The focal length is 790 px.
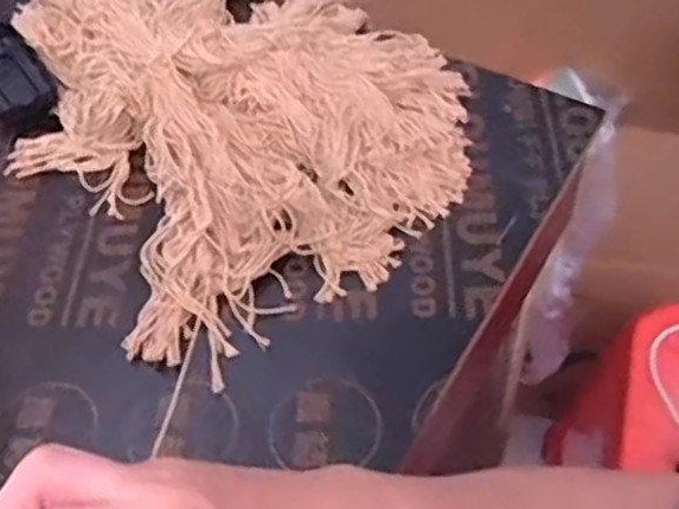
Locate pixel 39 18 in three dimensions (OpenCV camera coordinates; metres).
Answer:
(-0.246, -0.194, 0.645)

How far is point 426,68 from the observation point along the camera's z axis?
604mm

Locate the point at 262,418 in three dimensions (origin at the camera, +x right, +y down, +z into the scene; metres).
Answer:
(-0.045, 0.095, 0.463)

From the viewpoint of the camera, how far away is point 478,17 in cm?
142.6

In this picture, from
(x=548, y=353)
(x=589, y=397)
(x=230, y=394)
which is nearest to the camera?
(x=230, y=394)

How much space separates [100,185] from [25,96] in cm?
12.9

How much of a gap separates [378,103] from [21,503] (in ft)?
1.197

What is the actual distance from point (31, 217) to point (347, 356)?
0.253m

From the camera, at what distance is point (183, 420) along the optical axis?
465mm

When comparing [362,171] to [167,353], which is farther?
[362,171]

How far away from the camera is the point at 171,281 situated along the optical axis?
50.6 cm

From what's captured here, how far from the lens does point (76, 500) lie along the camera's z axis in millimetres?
292

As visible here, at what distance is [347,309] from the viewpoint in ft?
1.639

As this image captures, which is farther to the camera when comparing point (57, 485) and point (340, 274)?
point (340, 274)

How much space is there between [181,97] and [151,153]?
46 millimetres

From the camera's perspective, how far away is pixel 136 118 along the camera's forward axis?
582mm

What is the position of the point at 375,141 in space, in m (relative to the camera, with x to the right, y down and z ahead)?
(0.025, -0.079, 0.548)

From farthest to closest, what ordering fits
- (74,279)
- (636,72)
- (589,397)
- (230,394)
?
(636,72) → (589,397) → (74,279) → (230,394)

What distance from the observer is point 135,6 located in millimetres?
597

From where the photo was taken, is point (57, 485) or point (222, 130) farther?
point (222, 130)

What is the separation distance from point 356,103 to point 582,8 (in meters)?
0.909

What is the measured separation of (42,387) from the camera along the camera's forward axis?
48.5 centimetres

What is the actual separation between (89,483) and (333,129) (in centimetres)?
31.4
